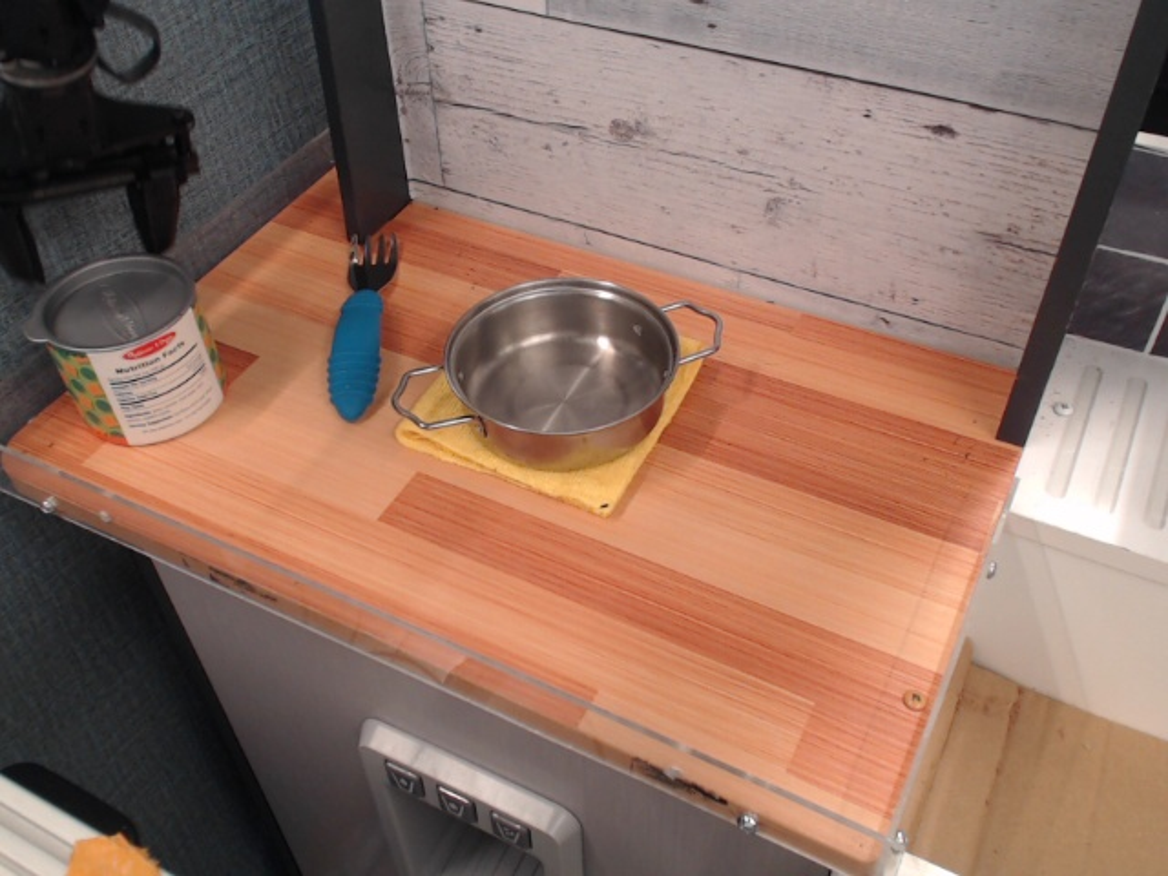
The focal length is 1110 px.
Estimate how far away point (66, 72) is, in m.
0.398
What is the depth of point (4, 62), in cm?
39.5
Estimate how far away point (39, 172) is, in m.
0.452
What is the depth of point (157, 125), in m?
0.454
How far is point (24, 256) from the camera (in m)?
0.461
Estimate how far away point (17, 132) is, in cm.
43.8
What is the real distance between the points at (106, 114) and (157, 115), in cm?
2.0
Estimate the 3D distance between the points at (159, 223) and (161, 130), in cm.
4.6
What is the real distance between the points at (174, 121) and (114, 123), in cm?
2.3
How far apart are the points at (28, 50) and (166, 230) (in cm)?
10.9
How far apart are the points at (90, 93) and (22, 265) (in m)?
0.091
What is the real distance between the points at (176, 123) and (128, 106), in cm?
2.0
